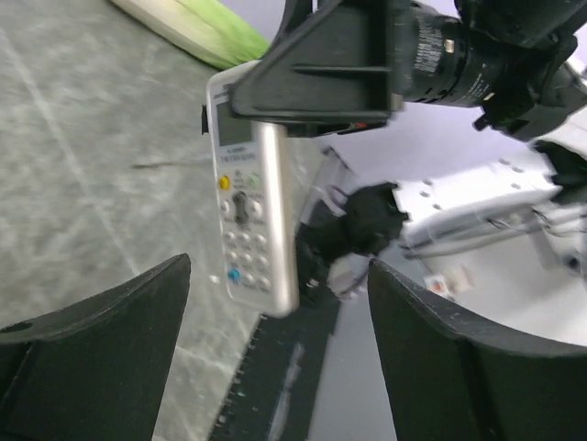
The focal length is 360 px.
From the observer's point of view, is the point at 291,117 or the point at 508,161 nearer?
the point at 291,117

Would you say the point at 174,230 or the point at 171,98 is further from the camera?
the point at 171,98

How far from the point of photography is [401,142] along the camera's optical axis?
737mm

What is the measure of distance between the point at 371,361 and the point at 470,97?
17.11 inches

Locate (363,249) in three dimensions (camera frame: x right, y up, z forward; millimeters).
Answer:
(98, -36, 492)

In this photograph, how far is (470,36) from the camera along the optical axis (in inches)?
8.71

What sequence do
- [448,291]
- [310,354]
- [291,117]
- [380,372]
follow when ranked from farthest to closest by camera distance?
1. [448,291]
2. [380,372]
3. [310,354]
4. [291,117]

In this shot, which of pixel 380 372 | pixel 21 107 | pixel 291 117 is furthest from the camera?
pixel 380 372

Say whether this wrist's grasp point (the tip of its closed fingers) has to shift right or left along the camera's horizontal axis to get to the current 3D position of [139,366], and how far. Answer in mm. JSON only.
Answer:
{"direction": "left", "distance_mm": 38}

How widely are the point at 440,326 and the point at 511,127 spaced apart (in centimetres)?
24.8

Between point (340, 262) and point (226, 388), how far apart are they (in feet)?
1.02

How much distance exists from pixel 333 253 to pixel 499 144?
42.3 cm

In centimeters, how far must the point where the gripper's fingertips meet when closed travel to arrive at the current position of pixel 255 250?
4.3

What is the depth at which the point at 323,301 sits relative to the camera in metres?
0.52

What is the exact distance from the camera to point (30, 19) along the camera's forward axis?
0.36 metres

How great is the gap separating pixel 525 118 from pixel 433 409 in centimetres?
24.6

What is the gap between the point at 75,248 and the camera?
0.982 feet

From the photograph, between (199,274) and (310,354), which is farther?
(310,354)

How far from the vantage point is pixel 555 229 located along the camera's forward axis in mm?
739

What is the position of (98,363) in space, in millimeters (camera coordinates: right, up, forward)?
(-44, -32, 80)

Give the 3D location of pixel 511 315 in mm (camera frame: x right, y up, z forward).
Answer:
(651, -275, 1056)

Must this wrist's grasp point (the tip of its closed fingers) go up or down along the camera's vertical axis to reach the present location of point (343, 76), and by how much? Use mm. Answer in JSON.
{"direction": "up", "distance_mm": 89}

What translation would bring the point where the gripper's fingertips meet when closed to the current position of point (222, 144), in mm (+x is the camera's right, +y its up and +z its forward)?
(-31, 59, 42)

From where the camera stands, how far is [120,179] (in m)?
0.36

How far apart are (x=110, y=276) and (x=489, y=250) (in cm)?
92.0

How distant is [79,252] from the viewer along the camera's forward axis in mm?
301

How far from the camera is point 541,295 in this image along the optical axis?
98.9 cm
